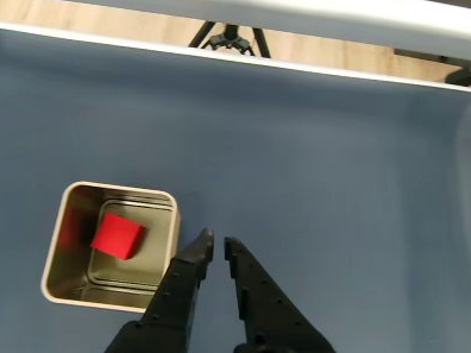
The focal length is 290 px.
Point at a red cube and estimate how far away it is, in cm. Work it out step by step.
Position in the image: (117, 237)
Edge pixels: (110, 255), (126, 219)
Span in the image = sqrt((126 - 110)^2 + (255 - 219)^2) = 39 px
Physical span: about 3.4 cm
Depth = focal length * physical span / span in the image = 290 * 3.4 / 39 = 25.3 cm
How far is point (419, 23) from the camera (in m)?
0.237
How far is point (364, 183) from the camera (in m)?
0.311
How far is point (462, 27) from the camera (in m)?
0.237
